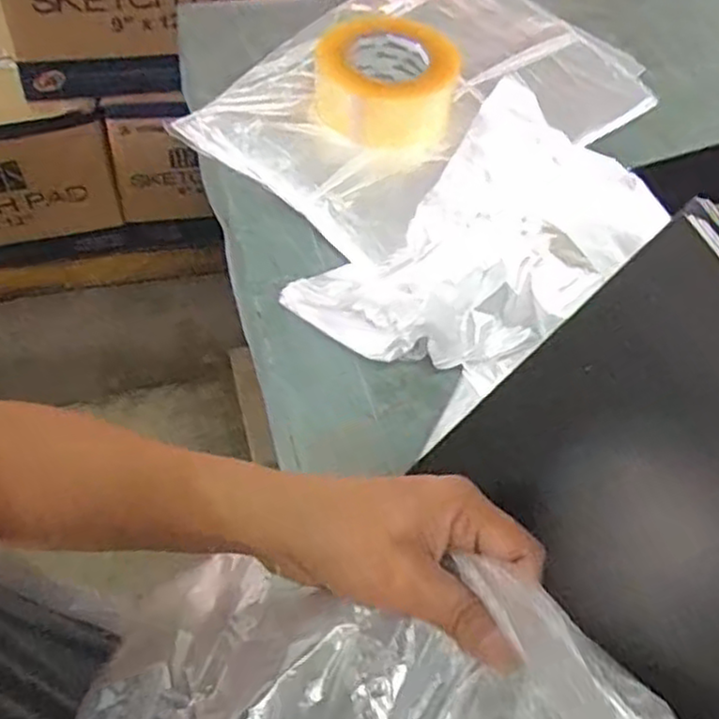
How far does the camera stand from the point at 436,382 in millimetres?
578

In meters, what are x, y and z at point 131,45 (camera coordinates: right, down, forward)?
(-0.449, -0.619, 1.449)

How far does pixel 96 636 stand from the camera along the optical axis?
1.321ft

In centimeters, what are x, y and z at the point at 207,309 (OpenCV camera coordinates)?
(-40.2, -13.3, 194.0)

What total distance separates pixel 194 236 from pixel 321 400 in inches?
50.20

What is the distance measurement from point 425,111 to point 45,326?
1506 millimetres

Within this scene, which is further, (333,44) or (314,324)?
(333,44)

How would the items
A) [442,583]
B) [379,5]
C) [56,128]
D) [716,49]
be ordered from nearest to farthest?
[442,583] → [379,5] → [716,49] → [56,128]

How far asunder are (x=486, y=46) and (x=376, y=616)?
26.80 inches

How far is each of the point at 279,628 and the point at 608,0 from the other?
102.1 cm

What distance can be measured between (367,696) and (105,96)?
147.1cm

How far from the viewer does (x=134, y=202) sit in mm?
1687

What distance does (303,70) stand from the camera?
2.504 feet

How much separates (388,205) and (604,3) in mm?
608

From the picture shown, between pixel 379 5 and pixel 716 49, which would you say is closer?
pixel 379 5

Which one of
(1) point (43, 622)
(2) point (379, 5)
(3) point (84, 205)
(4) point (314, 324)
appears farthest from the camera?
(3) point (84, 205)

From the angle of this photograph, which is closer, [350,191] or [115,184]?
[350,191]

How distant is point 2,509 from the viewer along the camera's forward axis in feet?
1.146

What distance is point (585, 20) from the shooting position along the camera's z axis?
1049 millimetres

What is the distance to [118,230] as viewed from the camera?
5.722 ft

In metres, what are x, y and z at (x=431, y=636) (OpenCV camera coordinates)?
(0.029, 0.112, 0.296)

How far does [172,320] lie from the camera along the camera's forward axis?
6.381 ft

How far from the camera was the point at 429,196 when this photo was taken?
2.161 feet
